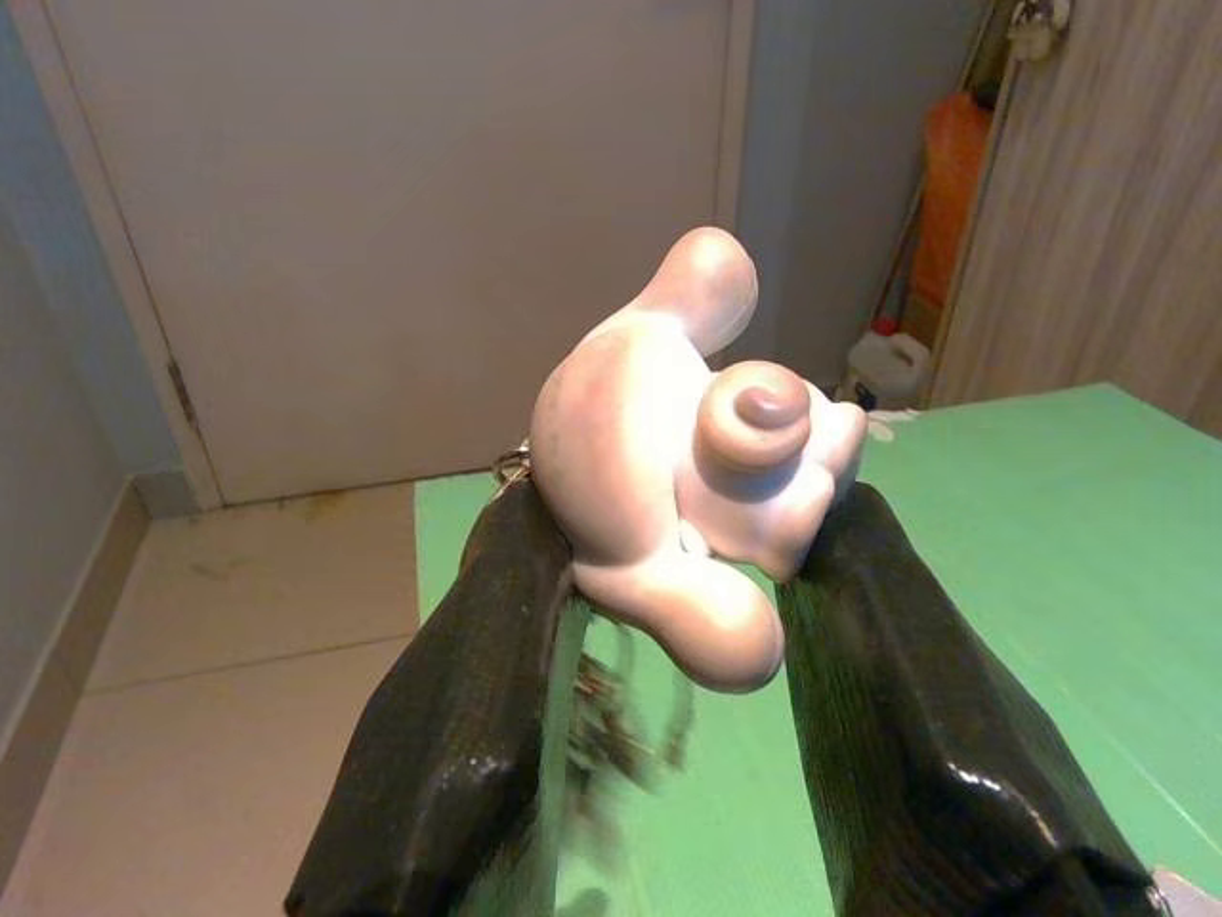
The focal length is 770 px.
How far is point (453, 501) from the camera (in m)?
0.526
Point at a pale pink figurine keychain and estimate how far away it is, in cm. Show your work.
Pixel: (676, 469)
Edges: (581, 340), (802, 557)
Span in the image = √((802 − 581)² + (557 − 340)²) = 310 px
Physical span ≈ 3.3 cm
Depth = focal length × physical span ÷ span in the image = 770 × 3.3 ÷ 310 = 8.2 cm
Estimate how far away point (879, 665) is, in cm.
6.4
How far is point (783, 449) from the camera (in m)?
0.074
